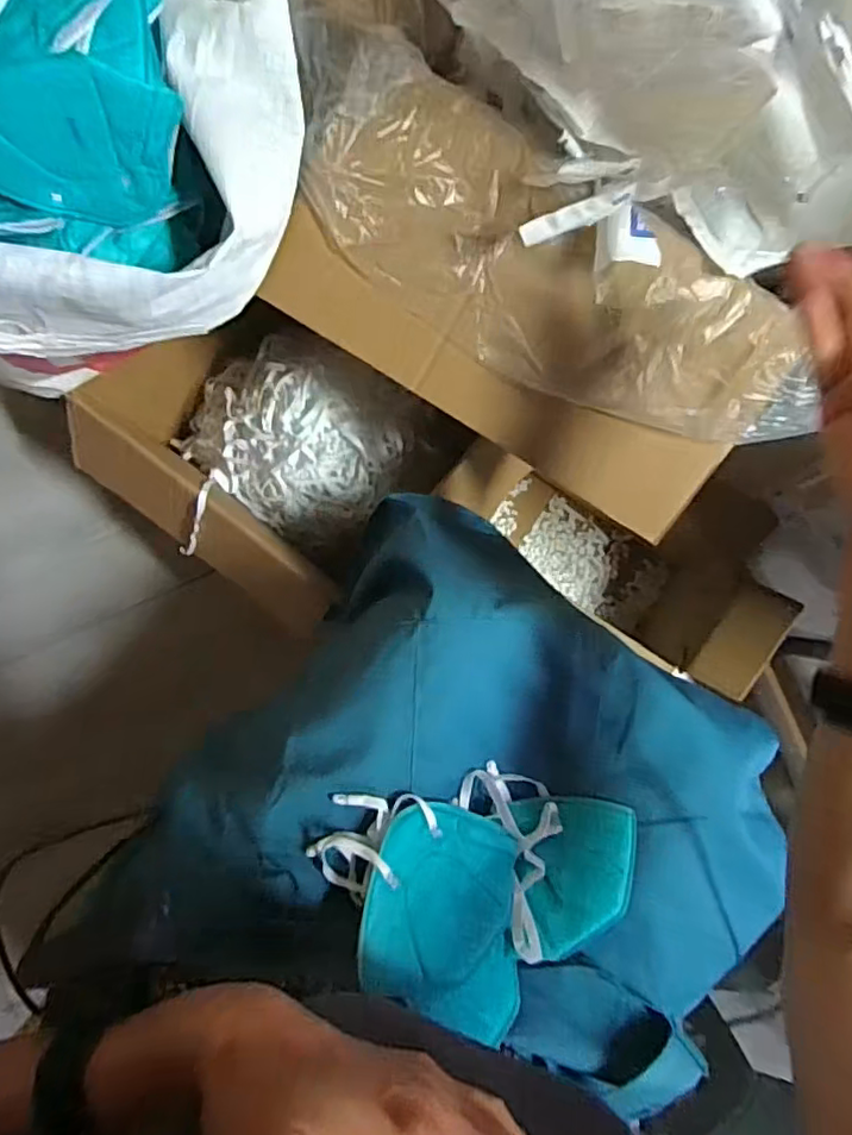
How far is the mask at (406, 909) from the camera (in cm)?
47.1
